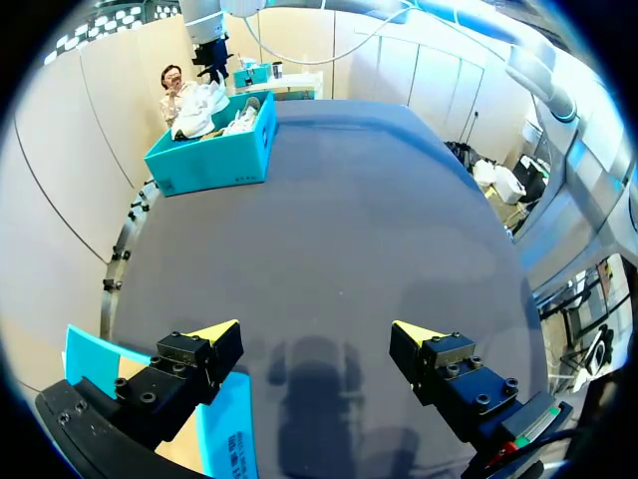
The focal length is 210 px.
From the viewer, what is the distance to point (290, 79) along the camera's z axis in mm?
1395

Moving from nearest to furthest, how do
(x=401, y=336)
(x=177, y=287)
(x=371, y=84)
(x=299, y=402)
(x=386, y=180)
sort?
1. (x=401, y=336)
2. (x=299, y=402)
3. (x=177, y=287)
4. (x=386, y=180)
5. (x=371, y=84)

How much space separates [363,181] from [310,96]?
1.657 m

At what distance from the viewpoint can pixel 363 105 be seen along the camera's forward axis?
32.52 inches

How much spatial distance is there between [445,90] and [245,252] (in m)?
2.453

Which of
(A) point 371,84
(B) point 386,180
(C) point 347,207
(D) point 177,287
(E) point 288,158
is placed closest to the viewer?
(D) point 177,287

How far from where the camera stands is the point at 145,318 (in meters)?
0.285

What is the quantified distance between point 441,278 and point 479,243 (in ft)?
0.552

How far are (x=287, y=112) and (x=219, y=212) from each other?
58.6cm

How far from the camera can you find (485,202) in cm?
46.9

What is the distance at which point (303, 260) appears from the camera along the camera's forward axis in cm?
36.3

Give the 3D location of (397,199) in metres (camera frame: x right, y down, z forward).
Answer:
(0.185, -0.105, 0.454)

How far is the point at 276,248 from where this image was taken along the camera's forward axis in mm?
377

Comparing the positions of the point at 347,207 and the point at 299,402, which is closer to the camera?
the point at 299,402

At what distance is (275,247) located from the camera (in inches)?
14.90

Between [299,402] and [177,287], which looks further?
[177,287]

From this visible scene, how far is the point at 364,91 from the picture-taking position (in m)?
1.728

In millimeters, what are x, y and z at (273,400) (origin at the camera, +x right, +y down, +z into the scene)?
(-61, 220, 234)

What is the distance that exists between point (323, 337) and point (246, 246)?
213mm

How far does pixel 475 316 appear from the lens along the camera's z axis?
0.964 ft

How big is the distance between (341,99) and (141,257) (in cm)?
229.0

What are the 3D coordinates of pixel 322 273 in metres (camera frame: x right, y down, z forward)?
(0.009, 0.049, 0.350)

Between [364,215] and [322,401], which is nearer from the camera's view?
[322,401]
